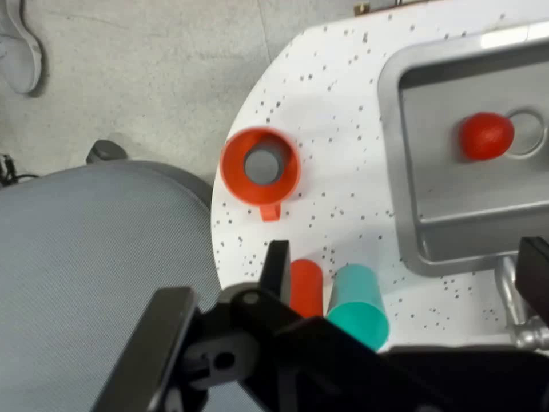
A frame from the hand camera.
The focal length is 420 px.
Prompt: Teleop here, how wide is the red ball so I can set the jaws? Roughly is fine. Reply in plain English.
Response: Best guess: 4 cm.

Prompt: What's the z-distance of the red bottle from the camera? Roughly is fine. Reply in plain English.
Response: 32 cm.

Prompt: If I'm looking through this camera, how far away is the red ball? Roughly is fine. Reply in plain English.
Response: Maybe 34 cm.

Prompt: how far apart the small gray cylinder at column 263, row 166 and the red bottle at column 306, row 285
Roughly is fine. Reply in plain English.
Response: About 10 cm, straight-line.

